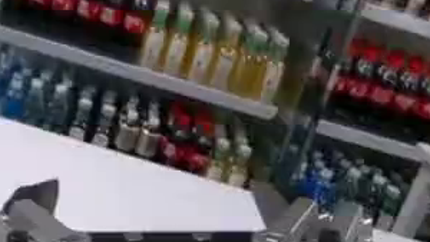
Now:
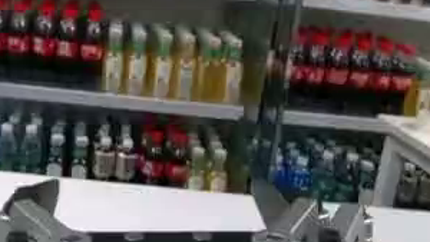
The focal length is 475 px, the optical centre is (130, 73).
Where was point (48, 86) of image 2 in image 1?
[84, 50]
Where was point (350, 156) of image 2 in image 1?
[376, 178]
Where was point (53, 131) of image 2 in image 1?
[82, 95]
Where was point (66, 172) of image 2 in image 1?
[88, 138]
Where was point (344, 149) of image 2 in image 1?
[372, 170]
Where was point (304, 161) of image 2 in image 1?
[328, 173]
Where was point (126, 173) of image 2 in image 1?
[147, 151]
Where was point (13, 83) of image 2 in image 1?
[51, 40]
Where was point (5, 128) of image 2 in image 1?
[35, 83]
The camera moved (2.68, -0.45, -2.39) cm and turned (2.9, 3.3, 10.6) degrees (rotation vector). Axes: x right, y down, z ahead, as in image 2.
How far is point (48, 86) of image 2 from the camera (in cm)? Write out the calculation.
Match in image 1: (84, 50)
Lens distortion: small
Without the rotation = (84, 50) rotated by (-2.9, -3.3, -10.6) degrees = (55, 85)
Disparity in x = 55 - 48 = 7 px, too small to triangulate
Estimated depth: about 136.9 cm
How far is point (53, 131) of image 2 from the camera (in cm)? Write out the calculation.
Match in image 1: (82, 95)
Lens distortion: small
Without the rotation = (82, 95) rotated by (-2.9, -3.3, -10.6) degrees = (61, 130)
Disparity in x = 61 - 53 = 8 px, too small to triangulate
Estimated depth: about 148.8 cm
